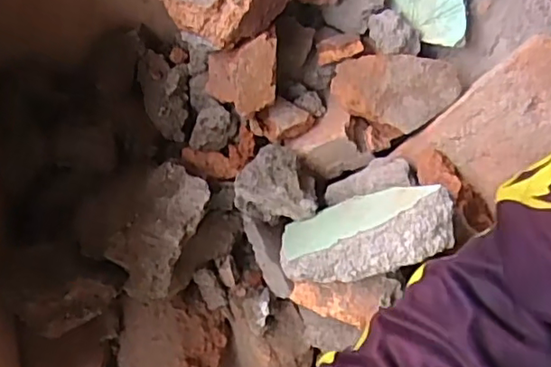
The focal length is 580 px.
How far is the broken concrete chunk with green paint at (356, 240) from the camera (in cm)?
38.7
